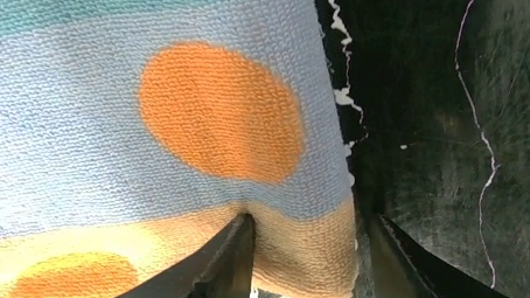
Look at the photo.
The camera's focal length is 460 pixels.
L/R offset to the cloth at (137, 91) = 1.8 inches left
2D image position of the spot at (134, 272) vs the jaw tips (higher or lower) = lower
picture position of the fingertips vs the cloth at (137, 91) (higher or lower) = lower
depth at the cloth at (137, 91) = 4.7 inches
